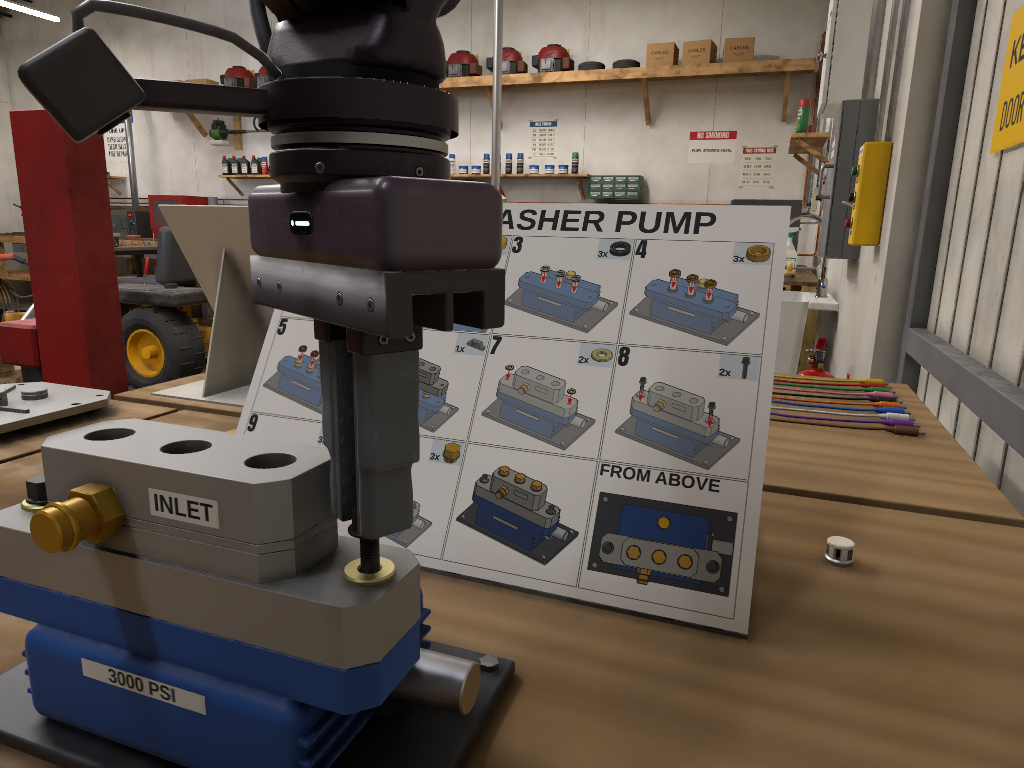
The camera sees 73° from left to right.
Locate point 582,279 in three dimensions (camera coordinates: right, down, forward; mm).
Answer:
(54, -81, 538)

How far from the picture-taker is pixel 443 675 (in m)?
0.32

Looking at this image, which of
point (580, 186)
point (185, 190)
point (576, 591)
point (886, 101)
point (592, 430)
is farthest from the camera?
point (185, 190)

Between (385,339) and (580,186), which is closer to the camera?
(385,339)

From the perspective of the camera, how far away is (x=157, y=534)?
0.29 metres

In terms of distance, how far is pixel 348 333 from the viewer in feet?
0.81

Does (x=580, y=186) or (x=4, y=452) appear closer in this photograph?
(x=4, y=452)

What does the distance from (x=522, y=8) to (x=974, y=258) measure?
648.9 cm

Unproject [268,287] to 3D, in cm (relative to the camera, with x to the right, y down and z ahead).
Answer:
(-9.6, -3.8, 27.6)

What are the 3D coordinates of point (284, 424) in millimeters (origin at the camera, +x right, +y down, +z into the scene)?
(-188, 34, 577)

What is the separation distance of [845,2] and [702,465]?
2.83m

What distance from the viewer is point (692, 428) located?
47.7 cm

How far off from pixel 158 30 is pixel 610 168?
580.6cm

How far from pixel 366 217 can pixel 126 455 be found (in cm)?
17.1

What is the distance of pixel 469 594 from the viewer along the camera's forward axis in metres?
0.48

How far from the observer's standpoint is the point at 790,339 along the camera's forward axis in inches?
113.46

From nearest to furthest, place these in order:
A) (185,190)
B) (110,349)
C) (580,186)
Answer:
(110,349) → (580,186) → (185,190)

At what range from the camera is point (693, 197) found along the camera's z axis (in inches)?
259.95

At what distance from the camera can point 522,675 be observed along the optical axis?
1.282 ft

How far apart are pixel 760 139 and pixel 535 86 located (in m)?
2.23

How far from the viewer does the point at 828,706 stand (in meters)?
0.37

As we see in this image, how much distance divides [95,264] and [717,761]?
128.9cm

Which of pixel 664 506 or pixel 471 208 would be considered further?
pixel 664 506
